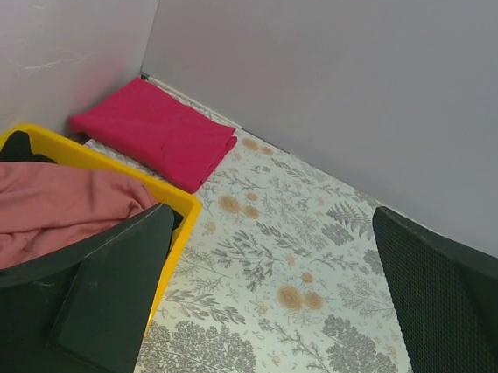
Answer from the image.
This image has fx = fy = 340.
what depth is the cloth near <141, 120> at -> Roughly 59.0cm.
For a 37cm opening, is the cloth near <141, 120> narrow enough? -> Yes.
